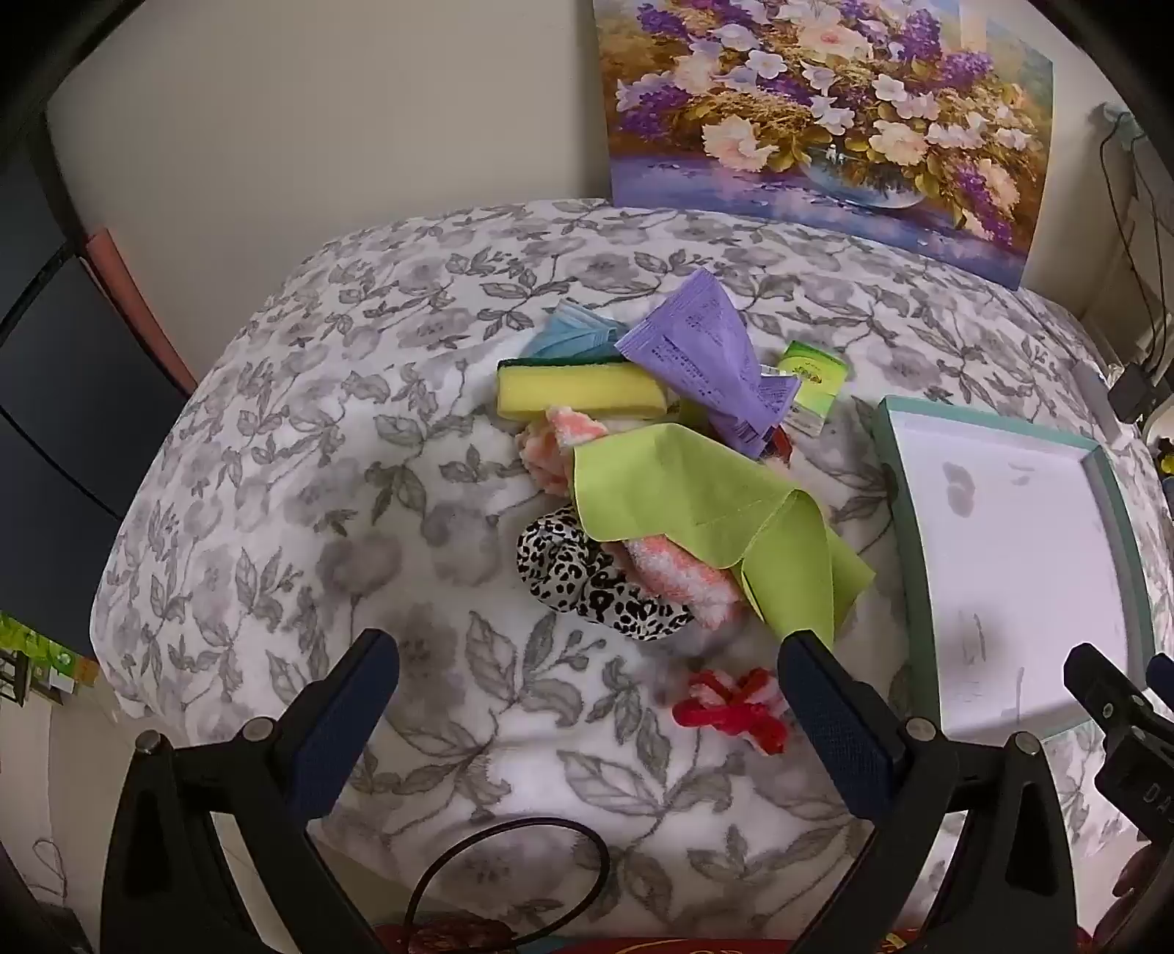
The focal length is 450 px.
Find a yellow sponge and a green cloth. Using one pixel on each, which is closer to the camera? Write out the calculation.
Yellow sponge: pixel (601, 389), depth ≈ 23.4 cm
Green cloth: pixel (662, 478), depth ≈ 19.5 cm
Comparison: 19.5 < 23.4
Closer to the camera: green cloth
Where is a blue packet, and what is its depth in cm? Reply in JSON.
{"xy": [577, 332], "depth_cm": 28.4}
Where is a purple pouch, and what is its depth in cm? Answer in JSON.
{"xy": [695, 343], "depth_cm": 20.5}
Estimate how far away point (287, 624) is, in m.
0.246
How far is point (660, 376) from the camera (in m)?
0.216
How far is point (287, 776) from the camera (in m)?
0.054
